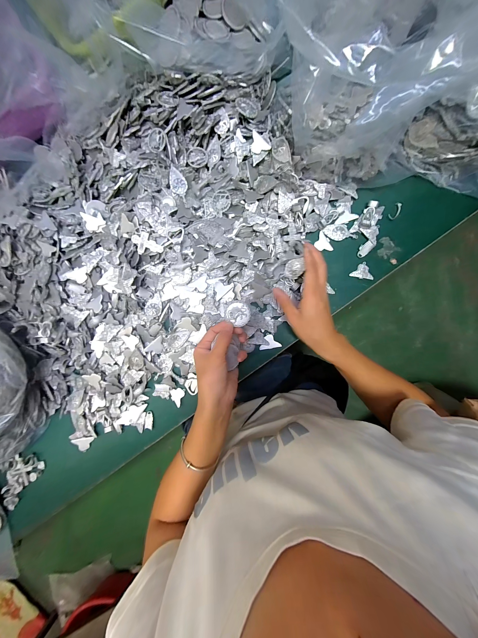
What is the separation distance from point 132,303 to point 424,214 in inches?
19.61

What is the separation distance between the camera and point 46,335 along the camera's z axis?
0.349 meters

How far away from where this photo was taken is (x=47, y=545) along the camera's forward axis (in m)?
1.153

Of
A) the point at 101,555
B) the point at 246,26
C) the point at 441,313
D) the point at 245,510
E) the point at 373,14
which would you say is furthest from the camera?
the point at 101,555

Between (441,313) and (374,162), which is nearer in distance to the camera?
(374,162)

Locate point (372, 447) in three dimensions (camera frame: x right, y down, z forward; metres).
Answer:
(0.127, 0.122, 0.203)

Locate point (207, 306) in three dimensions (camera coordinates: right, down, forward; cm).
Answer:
(-5.3, -2.0, 35.5)

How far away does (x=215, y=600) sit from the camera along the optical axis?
0.530ft

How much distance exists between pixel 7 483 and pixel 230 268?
56.4 centimetres

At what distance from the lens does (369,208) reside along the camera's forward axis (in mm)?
343

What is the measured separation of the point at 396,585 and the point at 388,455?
8.3 cm

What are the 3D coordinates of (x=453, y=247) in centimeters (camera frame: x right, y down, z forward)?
(100.8, -33.4, 99.9)

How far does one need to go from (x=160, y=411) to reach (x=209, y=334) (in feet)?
0.585

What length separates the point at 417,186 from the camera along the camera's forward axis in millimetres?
343

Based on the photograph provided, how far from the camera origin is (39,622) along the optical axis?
1083 mm

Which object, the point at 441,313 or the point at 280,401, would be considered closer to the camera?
the point at 280,401

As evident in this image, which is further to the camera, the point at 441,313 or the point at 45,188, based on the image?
the point at 441,313

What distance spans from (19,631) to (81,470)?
165.7 centimetres

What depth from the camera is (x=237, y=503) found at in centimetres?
21.1

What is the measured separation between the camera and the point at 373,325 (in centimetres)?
97.8

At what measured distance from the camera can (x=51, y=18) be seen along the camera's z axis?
336 millimetres

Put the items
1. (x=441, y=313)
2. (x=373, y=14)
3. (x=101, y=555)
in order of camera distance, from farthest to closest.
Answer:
(x=101, y=555)
(x=441, y=313)
(x=373, y=14)

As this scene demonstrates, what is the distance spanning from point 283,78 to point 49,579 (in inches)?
82.94
